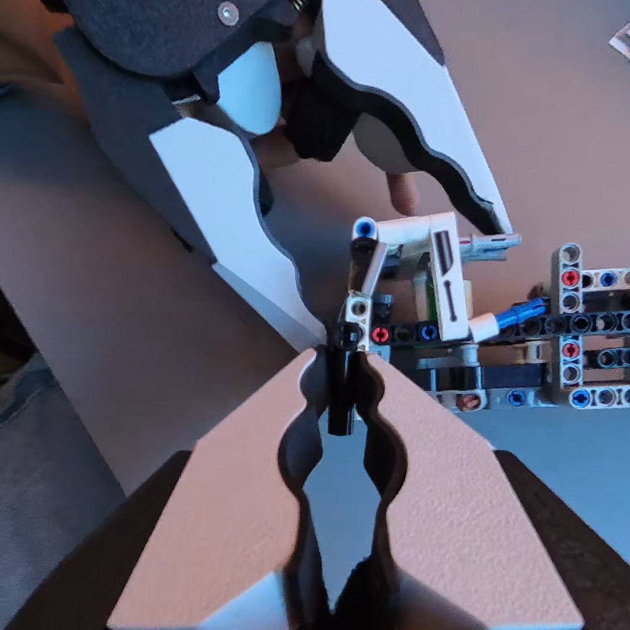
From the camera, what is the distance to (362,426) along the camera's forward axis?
0.691 feet

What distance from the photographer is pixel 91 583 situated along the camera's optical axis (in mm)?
66

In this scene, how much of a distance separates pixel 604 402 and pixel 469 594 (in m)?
0.12

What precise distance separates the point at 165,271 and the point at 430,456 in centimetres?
19.8

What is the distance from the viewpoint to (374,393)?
0.376 feet

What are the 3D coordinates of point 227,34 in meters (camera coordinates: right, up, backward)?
(-0.025, 0.079, -0.161)

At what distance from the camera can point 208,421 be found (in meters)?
0.22

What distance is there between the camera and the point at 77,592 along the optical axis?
0.06 metres

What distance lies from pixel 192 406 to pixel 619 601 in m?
0.20

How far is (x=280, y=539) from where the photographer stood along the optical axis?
0.234 ft

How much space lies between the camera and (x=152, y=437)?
0.727 feet

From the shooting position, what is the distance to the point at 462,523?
0.237 ft

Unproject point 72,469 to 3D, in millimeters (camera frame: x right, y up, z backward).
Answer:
(-206, -134, -402)

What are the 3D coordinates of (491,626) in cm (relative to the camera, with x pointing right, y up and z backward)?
(2.3, -4.1, -5.5)

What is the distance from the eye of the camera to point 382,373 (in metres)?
0.12
